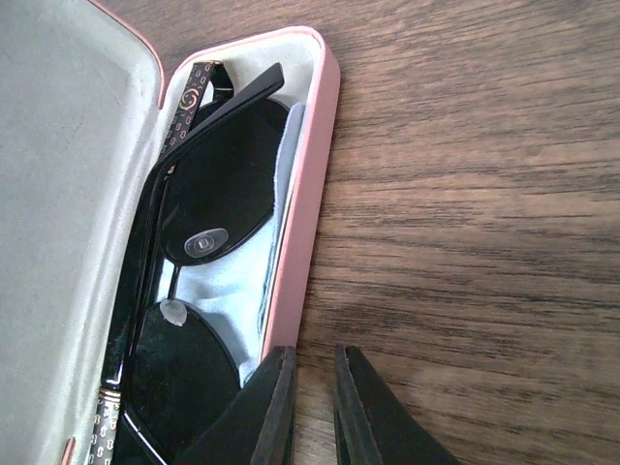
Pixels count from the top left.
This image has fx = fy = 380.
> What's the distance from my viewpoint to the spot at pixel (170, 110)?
13.6 cm
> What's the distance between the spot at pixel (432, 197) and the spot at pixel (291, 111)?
4.7 cm
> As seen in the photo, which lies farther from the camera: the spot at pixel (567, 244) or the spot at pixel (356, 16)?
the spot at pixel (356, 16)
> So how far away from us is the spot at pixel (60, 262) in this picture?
12.4 cm
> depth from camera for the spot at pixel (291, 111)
11.1 cm
